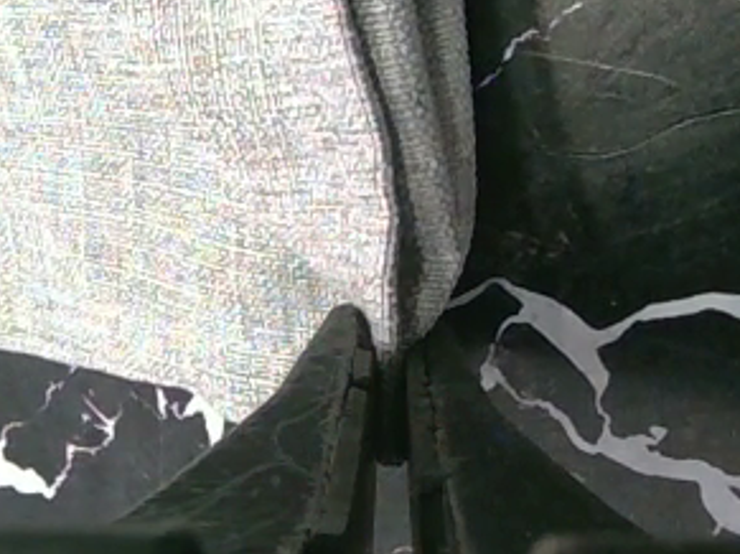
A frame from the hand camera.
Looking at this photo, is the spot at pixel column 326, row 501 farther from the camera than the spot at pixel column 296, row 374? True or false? False
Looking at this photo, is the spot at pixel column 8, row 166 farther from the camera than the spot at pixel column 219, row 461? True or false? True
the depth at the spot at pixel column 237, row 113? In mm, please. 151
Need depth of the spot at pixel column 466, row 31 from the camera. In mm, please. 133
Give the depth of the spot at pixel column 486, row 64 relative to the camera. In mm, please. 134
